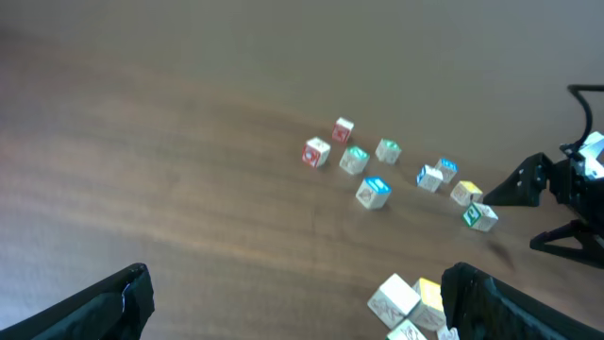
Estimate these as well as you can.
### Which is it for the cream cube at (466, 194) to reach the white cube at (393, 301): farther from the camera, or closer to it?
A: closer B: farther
A

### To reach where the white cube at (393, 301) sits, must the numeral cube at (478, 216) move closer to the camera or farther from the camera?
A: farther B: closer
B

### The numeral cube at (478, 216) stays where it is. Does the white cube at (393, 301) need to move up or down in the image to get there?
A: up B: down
A

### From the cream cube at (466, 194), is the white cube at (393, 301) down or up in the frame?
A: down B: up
A

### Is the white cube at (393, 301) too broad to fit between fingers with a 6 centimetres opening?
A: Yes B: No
B

